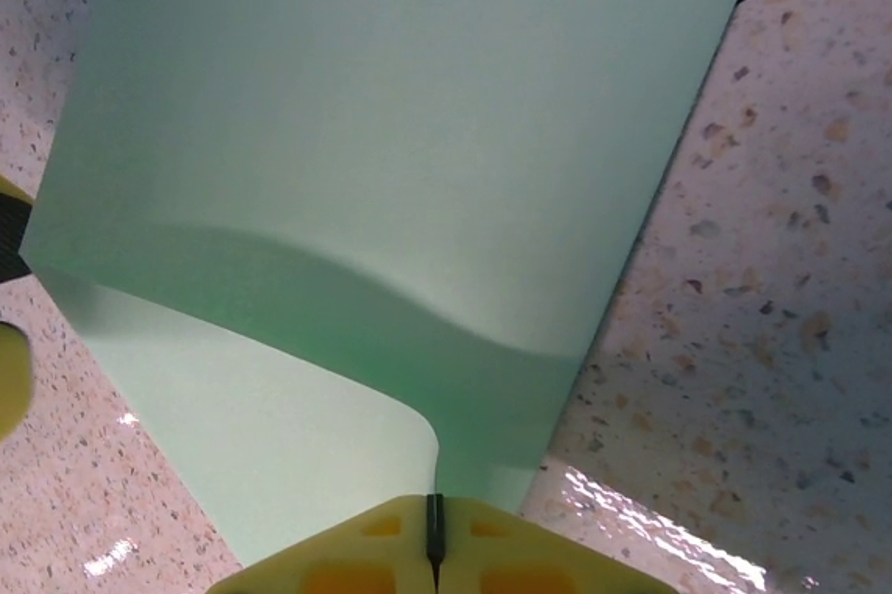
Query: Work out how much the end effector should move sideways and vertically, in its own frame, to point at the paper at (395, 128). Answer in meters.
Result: Left by 0.007 m, then up by 0.054 m.
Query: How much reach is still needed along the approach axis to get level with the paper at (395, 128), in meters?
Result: Approx. 0.034 m.
